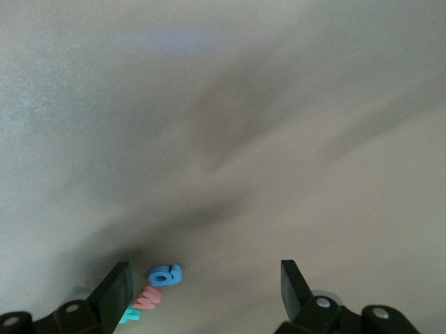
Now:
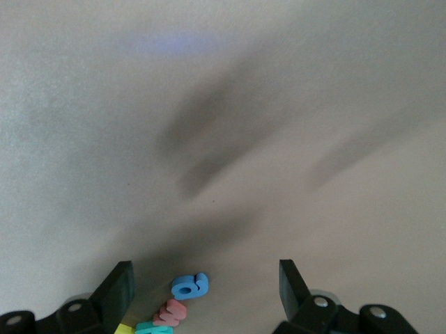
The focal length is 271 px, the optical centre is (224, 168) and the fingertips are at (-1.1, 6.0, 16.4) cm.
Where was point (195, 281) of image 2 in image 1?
[170, 271]
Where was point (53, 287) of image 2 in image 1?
[44, 270]
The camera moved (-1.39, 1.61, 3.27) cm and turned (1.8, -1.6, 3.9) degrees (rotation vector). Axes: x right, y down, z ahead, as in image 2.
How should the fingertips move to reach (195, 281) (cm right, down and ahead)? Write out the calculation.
Same point in image 1: (170, 271)
Lens distortion: small
With the camera's turn undone = (170, 271) rotated by (-1.8, 1.6, -3.9) degrees = (185, 284)
Disparity in x = 185 - 195 = -10 px
Pixels from centre = 185 - 224 = -39 px
Depth = (focal length * move right - pixels from centre * move ahead) / disparity = (271 * (-1.39) - (-39) * 3.27) / (-10) = (-376.69 - (-127.53)) / (-10) = -249.16 / (-10) = 24.9 cm
Right of the camera = (x - centre x) * depth / focal length = (195 - 224) * 24.9 / 271 = -2.7 cm
Down from the camera = (y - centre y) * depth / focal length = (281 - 168) * 24.9 / 271 = 10.4 cm
Offset = (right, down, depth) - fingertips = (-2.7, 10.4, 24.9) - (-1.1, 6.0, 16.4) = (-1.6, 4.4, 8.5) cm
Is that point where the fingertips would close? no
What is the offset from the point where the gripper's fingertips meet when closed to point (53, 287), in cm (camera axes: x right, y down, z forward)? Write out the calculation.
Same point in image 1: (44, 270)
Lens distortion: small
With the camera's turn undone = (44, 270) rotated by (-1.8, 1.6, -3.9) degrees = (60, 290)
Disparity in x = 60 - 53 = 7 px, too small to triangulate
Depth ~ 23.4 cm
Right of the camera ~ -15.0 cm
Down from the camera ~ 10.4 cm
Offset = (right, down, depth) - fingertips = (-15.0, 10.4, 23.4) - (-1.1, 6.0, 16.4) = (-13.9, 4.4, 7.0) cm
Is that point where the fingertips would close? no
